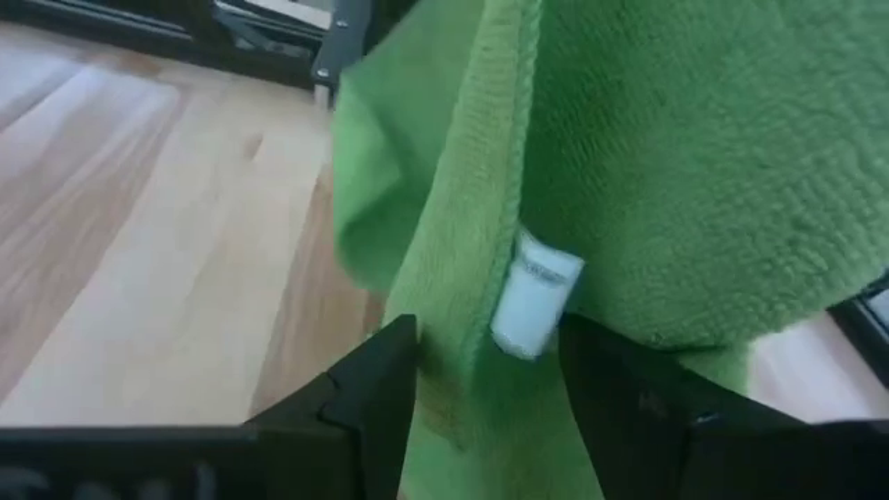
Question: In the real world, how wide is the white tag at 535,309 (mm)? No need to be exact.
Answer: 12

